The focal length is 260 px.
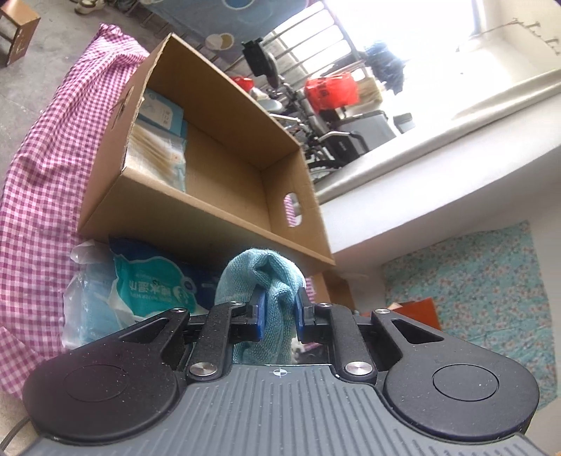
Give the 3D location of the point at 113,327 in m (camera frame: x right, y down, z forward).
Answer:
(-0.149, 0.086, 0.187)

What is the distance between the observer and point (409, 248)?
55.38 inches

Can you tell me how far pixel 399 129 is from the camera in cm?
168.1

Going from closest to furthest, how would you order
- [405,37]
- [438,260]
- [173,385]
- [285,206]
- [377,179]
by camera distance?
[173,385] < [285,206] < [377,179] < [438,260] < [405,37]

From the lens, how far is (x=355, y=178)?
1.246 metres

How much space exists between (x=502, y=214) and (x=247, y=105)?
156.0 cm

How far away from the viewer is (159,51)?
240 mm

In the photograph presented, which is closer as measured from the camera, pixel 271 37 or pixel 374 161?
pixel 374 161

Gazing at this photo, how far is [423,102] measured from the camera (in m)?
1.709

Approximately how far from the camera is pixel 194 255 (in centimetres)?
29.2

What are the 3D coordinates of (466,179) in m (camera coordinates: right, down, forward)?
(0.821, -0.227, 0.935)

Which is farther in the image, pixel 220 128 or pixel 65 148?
pixel 220 128

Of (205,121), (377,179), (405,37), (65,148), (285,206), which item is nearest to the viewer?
(65,148)

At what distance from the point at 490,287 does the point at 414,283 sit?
1.622ft

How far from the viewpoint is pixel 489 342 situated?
1038 millimetres

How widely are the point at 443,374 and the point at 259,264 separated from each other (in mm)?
105

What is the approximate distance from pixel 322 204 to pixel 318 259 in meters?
0.987

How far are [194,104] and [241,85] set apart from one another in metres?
1.150

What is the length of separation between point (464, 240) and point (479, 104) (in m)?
0.815

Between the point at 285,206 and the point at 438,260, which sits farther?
the point at 438,260

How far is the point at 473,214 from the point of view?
1120mm

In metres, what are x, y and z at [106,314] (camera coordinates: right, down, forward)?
(-0.155, 0.074, 0.187)

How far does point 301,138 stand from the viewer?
52.72 inches
